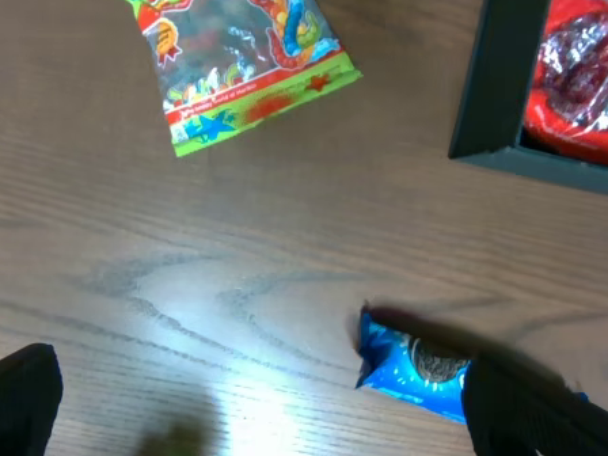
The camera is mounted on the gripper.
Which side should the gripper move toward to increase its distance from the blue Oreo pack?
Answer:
Left.
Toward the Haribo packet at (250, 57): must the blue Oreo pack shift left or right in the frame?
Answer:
Left.
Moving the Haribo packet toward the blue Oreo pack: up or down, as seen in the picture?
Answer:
Down.
